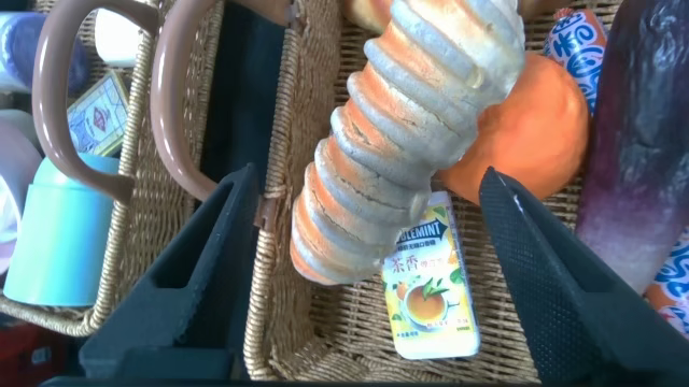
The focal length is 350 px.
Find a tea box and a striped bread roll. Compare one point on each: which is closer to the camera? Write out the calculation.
Tea box: pixel (431, 280), depth ≈ 17.0 cm
Striped bread roll: pixel (404, 140), depth ≈ 12.7 cm
Depths: 12.7 < 17.0
Closer to the camera: striped bread roll
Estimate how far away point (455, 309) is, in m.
0.166
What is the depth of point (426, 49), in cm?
11.6
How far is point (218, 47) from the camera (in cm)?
29.3
